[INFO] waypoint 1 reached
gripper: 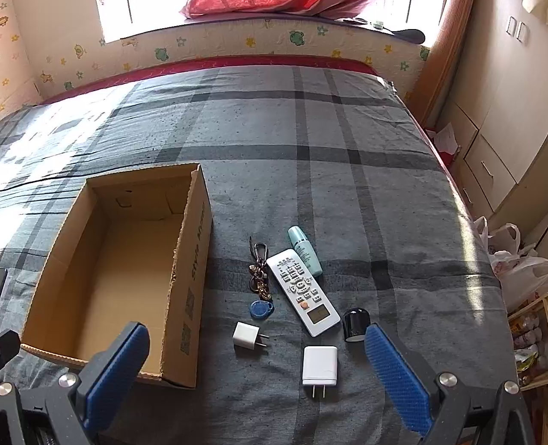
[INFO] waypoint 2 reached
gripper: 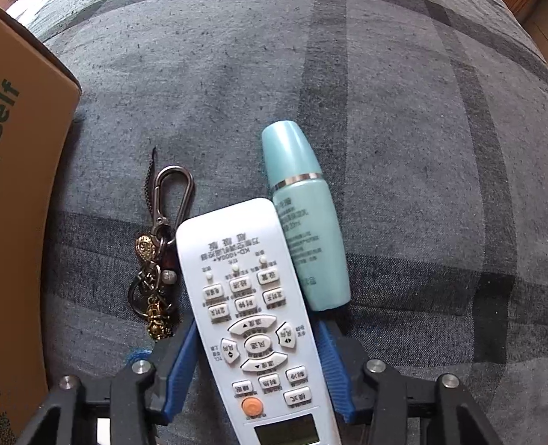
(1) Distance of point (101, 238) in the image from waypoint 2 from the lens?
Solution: 12.5 cm
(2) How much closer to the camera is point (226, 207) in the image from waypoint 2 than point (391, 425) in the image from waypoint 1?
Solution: 10.7 cm
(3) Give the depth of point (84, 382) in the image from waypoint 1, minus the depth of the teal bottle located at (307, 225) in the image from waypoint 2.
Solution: -4.7 cm
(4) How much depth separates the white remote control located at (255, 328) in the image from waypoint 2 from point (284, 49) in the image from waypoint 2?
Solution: 5.0 cm
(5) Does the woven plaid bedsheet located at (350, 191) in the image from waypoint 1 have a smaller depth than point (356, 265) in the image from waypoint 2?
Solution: no
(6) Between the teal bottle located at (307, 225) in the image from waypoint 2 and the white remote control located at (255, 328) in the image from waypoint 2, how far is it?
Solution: 4.6 cm
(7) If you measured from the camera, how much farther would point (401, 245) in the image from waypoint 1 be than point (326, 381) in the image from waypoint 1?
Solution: 14.7 cm
